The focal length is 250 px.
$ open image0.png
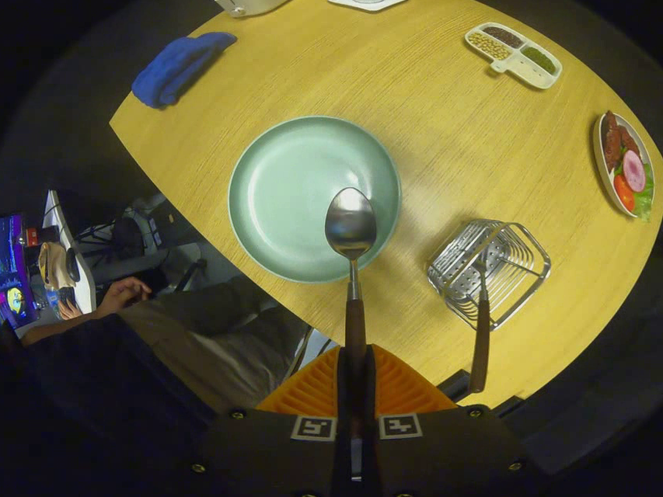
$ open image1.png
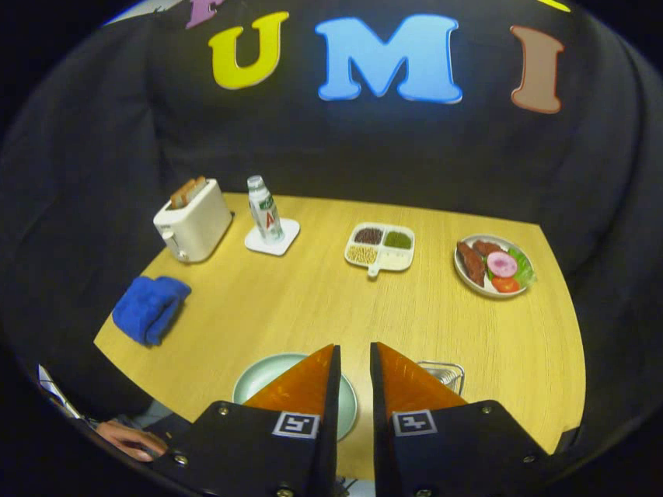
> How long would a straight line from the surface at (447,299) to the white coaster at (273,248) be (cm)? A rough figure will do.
42 cm.
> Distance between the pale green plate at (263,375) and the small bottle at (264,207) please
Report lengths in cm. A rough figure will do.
40 cm.
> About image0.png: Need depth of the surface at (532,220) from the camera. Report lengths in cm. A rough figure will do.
26 cm.
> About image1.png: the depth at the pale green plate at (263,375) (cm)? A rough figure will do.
36 cm.
